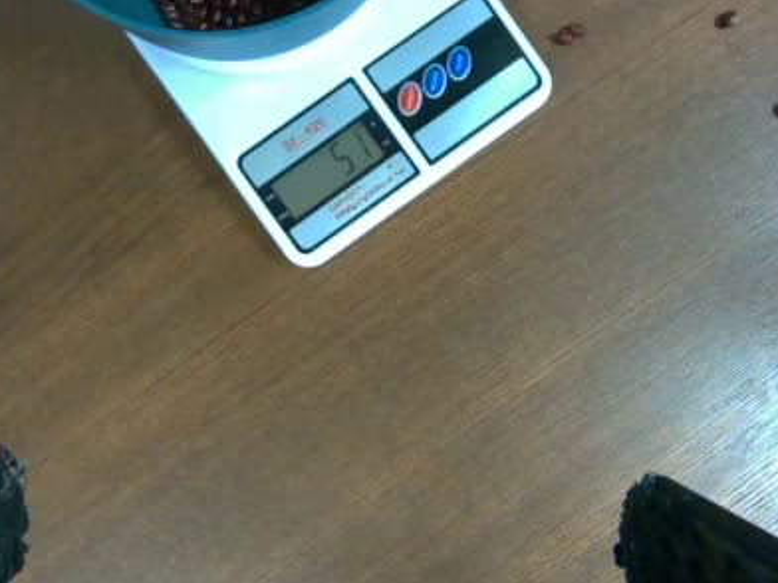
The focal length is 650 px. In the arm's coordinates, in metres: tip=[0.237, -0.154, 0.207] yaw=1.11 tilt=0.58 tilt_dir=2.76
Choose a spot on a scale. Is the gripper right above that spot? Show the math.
Scale: at (354, 137)
Going straight down, the gripper lands at: (355, 400)
Error right in the picture ≈ 0.000 m
Error up in the picture ≈ 0.124 m
Picture right, in the arm's axes = (cos(yaw), sin(yaw)) = (cos(1.11), sin(1.11)) = (0.445, 0.896)
Picture up, in the arm's axes = (-sin(yaw), cos(yaw)) = (-0.896, 0.445)
Move = error right * picture right + error up * picture up = 0.000 * (0.445, 0.896) + 0.124 * (-0.896, 0.445) = (-0.111, 0.055) m
Target = tip + move = (0.237, -0.154) + (-0.111, 0.055) = (0.126, -0.099) m
Length of the move = sqrt((-0.111)^2 + 0.055^2) = 0.124 m
Lined up (within 0.02 m)? 0.124 >= 0.02, so no
